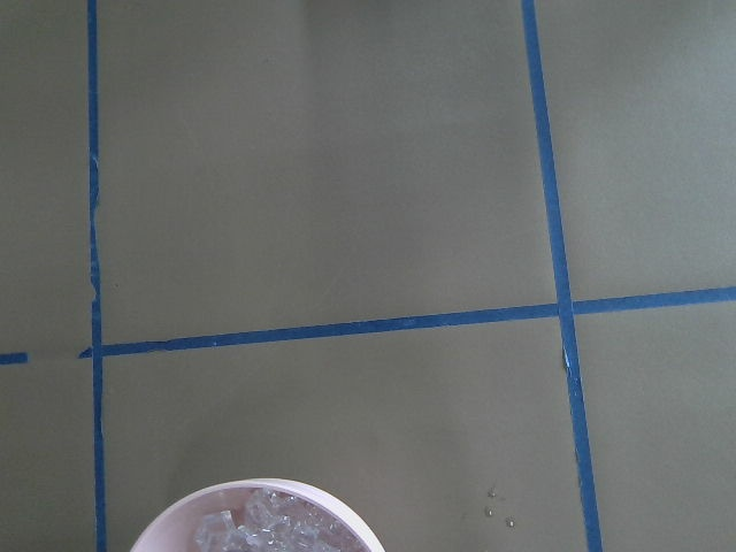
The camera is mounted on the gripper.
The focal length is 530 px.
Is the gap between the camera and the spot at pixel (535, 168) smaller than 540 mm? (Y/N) Y
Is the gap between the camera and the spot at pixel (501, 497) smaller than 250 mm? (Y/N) N
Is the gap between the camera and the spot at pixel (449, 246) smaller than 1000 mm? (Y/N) Y
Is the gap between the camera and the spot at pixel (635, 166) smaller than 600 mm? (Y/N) Y
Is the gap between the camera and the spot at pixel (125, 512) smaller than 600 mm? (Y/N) Y
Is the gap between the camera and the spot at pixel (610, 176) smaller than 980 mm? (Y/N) Y
